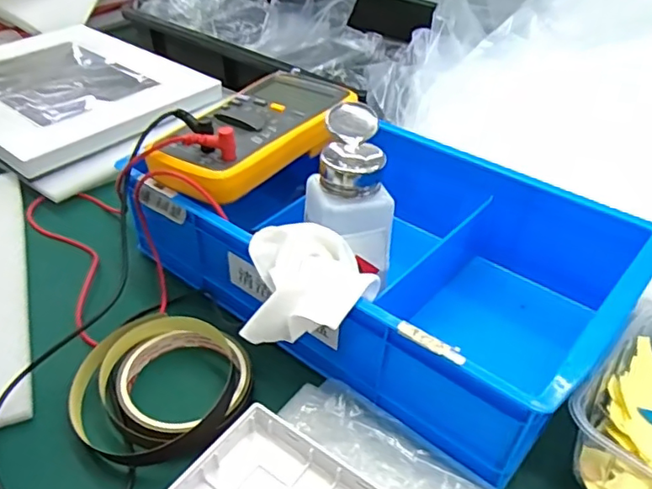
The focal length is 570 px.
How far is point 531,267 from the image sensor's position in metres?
0.459

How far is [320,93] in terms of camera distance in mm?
484

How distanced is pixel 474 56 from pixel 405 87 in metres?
0.107

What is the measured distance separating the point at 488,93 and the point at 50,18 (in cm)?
61.1

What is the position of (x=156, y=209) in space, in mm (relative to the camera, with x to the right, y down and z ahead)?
(-130, -27, 426)

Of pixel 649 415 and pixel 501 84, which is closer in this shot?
pixel 649 415

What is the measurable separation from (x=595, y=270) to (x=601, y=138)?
0.609 ft

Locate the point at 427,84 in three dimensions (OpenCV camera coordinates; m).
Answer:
(0.103, -0.165, 0.618)

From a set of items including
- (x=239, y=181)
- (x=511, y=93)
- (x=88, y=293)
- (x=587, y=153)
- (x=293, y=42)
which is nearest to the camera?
(x=239, y=181)

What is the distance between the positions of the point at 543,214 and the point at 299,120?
0.643 feet

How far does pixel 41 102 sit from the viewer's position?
0.625 meters

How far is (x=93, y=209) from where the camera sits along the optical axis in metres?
0.547

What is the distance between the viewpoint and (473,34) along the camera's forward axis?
67.7 centimetres

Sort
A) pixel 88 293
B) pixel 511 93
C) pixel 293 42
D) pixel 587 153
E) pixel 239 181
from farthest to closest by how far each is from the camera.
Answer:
pixel 293 42 > pixel 511 93 > pixel 587 153 > pixel 88 293 > pixel 239 181

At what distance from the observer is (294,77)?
0.511m

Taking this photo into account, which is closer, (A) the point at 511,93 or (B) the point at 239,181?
(B) the point at 239,181

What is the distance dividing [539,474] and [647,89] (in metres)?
0.403

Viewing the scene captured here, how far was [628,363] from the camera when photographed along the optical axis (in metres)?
0.380

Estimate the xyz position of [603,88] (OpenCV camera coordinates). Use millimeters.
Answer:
(268, -150, 594)

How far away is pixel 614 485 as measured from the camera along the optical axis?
31.8 centimetres

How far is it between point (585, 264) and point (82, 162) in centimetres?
46.2

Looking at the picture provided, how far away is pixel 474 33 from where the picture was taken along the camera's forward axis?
2.225 ft

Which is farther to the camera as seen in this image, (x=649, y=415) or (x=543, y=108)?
(x=543, y=108)
